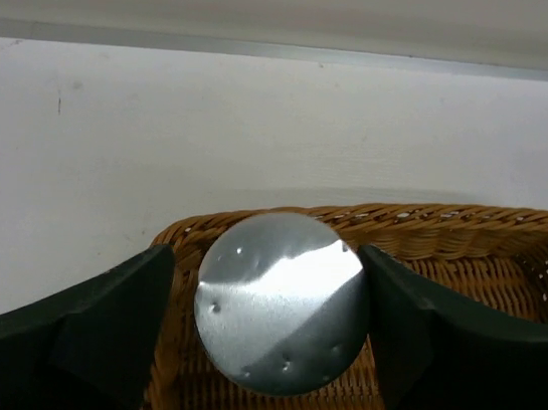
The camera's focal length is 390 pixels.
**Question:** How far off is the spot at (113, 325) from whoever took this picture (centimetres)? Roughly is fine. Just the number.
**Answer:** 10

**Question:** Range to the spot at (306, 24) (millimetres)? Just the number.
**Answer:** 372

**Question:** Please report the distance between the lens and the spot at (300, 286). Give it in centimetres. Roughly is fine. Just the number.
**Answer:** 12

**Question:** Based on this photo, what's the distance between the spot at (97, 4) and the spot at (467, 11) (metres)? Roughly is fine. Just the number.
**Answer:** 0.34

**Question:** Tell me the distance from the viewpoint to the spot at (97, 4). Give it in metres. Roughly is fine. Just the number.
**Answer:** 0.36

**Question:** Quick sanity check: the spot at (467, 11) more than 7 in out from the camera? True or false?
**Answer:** true

